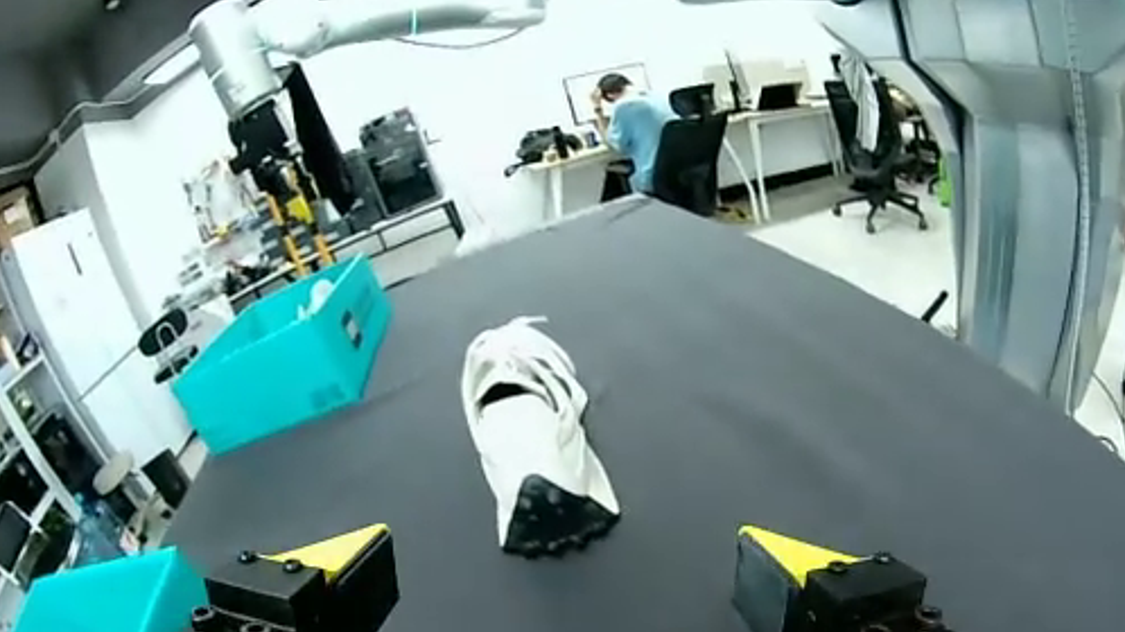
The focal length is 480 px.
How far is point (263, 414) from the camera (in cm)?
59.6
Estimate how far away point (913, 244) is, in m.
2.148
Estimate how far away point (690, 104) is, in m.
2.040
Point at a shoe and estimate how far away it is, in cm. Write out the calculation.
Pixel: (522, 398)
Edges: (480, 453), (580, 423)
Size in pixels = √((580 - 480)² + (453 - 423)²) = 104 px
Real size ≈ 7.4 cm
Distance from the camera = focal length · real size / size in pixels = 480 · 7.4 / 104 = 34.2 cm
